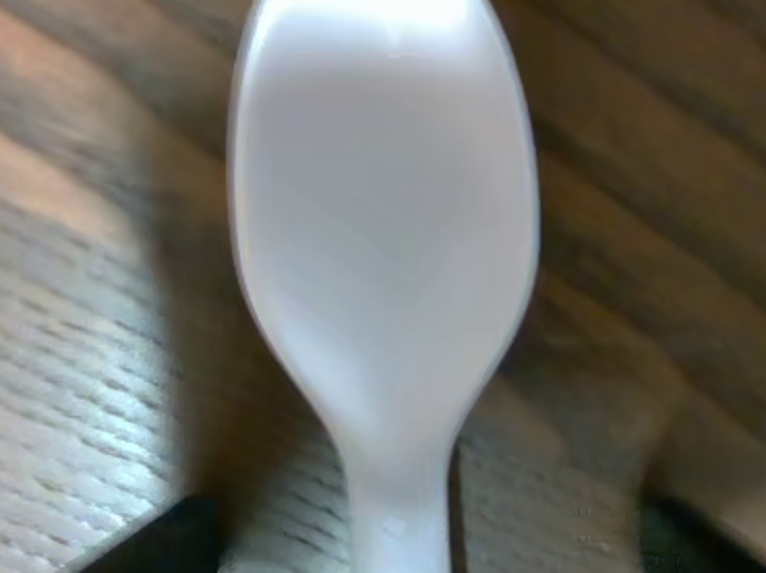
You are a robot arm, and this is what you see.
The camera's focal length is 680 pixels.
[request] Could you tell me the side and height adjustment to line the gripper up with the white spoon at (386, 209)? Roughly is fine.
[reply] Left: 3mm, then up: 49mm
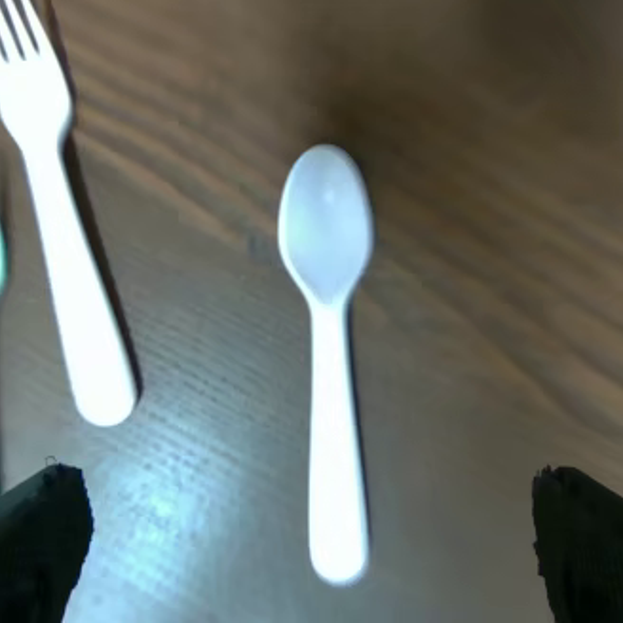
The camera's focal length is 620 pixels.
[request] Could you tell me the side and height adjustment to line the gripper up with the white fork at (23, 63)? Roughly is fine.
[reply] Left: 103mm, then up: 45mm
